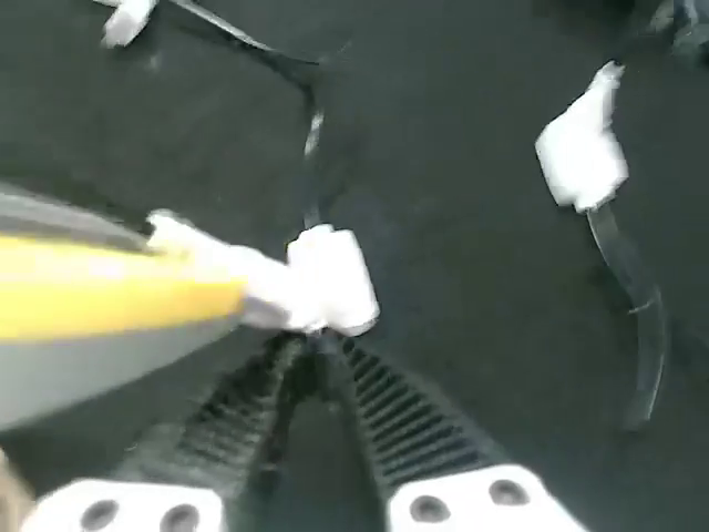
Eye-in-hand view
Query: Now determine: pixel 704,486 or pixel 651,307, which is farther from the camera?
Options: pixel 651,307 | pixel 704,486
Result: pixel 651,307
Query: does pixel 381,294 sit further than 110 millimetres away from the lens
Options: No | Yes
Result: Yes
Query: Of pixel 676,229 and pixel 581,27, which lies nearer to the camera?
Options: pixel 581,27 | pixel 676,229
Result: pixel 676,229
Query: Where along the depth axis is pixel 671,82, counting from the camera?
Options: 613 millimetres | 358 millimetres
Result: 358 millimetres
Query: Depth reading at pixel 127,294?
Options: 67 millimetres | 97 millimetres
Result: 67 millimetres
